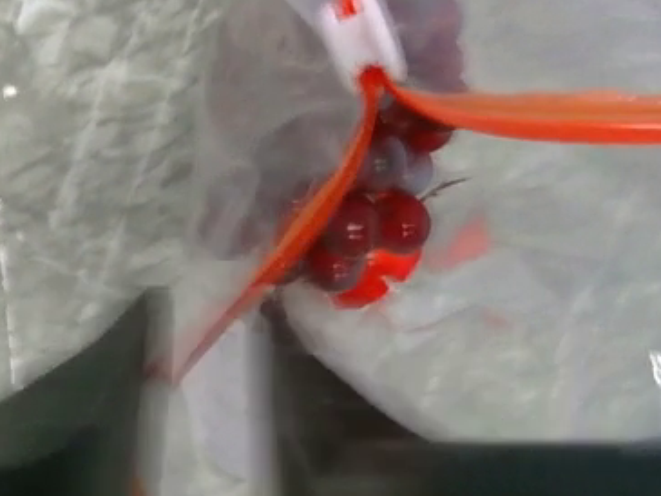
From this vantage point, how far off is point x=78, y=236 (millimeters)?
299 mm.
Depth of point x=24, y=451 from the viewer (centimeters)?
6.9 cm.
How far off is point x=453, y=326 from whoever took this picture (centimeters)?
41.8 cm.
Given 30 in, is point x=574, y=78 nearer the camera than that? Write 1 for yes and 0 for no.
1
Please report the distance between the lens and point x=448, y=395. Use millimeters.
427 mm.
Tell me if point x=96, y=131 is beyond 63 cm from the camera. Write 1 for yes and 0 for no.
0
